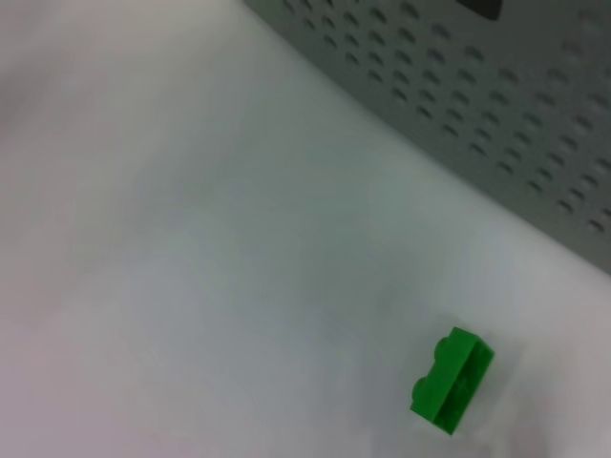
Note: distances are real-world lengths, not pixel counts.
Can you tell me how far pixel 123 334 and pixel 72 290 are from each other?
0.028m

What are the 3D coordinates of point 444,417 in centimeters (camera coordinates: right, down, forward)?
(4.5, 6.2, 19.5)

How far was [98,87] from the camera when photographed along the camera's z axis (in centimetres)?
25.4

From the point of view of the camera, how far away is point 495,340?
0.206m

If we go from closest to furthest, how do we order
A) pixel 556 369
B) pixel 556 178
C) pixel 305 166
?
pixel 556 178, pixel 556 369, pixel 305 166

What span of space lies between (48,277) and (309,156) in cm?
11.4

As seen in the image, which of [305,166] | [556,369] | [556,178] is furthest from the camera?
[305,166]

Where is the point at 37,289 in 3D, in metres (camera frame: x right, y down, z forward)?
(-0.107, 0.023, 0.228)

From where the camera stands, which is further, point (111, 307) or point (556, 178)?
point (111, 307)

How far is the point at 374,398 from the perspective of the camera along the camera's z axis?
8.02 inches

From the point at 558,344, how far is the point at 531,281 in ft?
0.077

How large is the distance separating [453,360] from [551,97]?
0.312 feet

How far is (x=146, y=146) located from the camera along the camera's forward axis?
243 millimetres

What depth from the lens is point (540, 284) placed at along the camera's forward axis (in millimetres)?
210

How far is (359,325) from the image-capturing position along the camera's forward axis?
0.695ft

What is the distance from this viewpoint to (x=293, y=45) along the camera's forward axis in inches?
8.68

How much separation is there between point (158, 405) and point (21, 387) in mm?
53

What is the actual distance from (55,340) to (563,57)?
0.196m

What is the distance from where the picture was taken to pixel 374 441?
200mm

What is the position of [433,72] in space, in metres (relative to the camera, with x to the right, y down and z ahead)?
(0.034, -0.044, 0.160)

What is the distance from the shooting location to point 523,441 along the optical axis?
0.195 metres

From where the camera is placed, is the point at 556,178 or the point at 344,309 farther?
the point at 344,309

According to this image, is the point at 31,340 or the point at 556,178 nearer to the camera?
the point at 556,178
